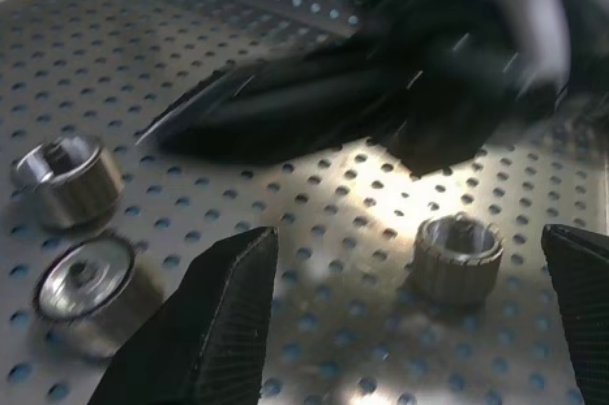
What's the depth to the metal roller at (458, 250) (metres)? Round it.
Approximately 0.21 m.

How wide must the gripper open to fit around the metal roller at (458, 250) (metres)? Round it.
Approximately 0.03 m.

